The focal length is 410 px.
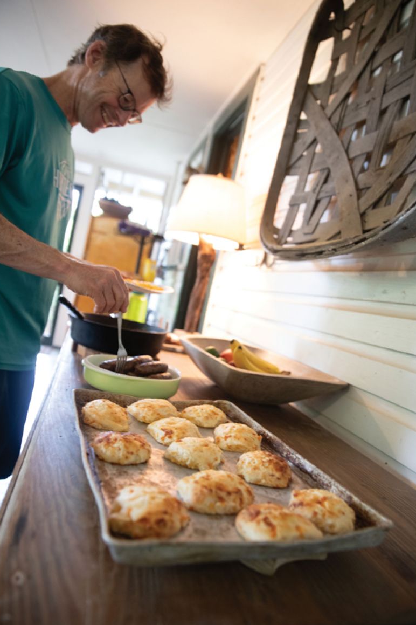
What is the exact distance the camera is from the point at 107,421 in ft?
2.93

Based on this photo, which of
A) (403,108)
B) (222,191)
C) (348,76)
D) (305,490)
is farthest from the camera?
(222,191)

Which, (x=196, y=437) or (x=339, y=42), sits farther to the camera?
(x=339, y=42)

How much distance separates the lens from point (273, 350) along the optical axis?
202 cm

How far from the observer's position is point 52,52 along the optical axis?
12.5 feet

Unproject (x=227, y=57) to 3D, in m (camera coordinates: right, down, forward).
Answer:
(0.15, -1.99, 3.24)

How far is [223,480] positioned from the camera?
0.70 meters

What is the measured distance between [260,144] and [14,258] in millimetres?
2285

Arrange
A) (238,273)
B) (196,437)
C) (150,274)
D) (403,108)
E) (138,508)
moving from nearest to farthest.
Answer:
(138,508) < (196,437) < (403,108) < (238,273) < (150,274)

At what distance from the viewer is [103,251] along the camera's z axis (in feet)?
24.2

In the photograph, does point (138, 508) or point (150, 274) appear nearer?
point (138, 508)

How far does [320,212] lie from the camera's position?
1605mm

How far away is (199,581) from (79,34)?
409 centimetres

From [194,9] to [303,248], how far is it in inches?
84.9

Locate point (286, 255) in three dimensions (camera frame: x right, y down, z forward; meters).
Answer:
(0.33, -0.23, 1.71)

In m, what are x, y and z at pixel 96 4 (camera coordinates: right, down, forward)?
(-0.79, -2.18, 2.93)

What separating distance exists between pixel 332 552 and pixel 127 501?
0.33m

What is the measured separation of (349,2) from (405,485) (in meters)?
2.06

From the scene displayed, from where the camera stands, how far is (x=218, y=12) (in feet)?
8.85

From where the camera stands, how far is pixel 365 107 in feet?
4.72

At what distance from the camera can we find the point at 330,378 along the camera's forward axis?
1430 millimetres

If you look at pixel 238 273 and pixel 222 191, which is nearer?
pixel 222 191

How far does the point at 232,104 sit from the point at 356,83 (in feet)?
8.32
